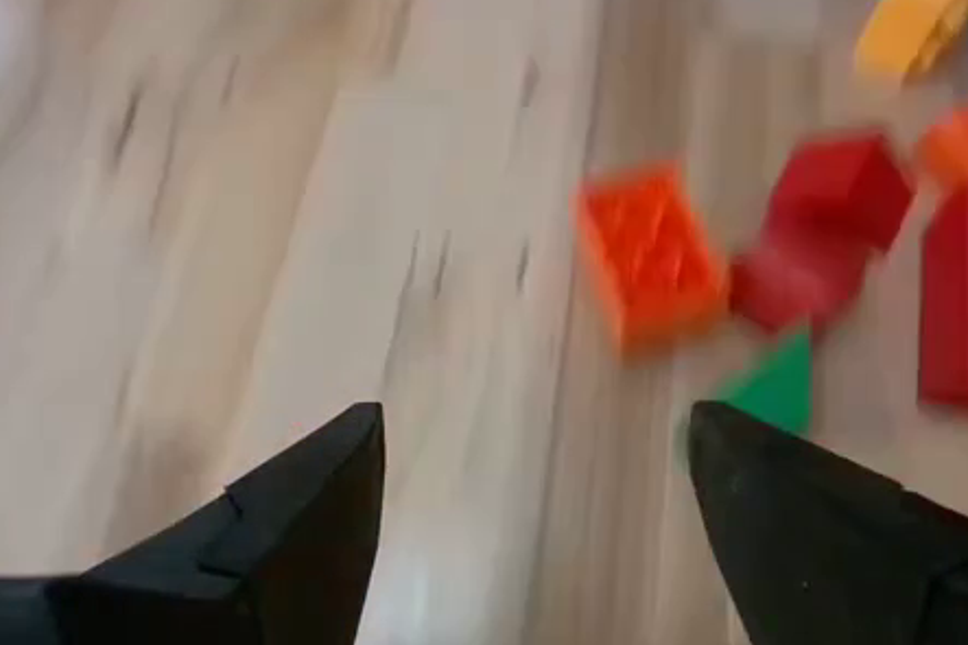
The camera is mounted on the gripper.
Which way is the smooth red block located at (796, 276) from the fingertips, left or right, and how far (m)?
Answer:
right 0.082 m
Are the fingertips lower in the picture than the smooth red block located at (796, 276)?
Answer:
yes
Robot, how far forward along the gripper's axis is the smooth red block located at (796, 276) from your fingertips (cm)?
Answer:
9.5 cm
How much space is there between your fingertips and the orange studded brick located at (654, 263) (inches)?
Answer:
4.4 in
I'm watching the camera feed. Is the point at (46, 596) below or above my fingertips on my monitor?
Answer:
below
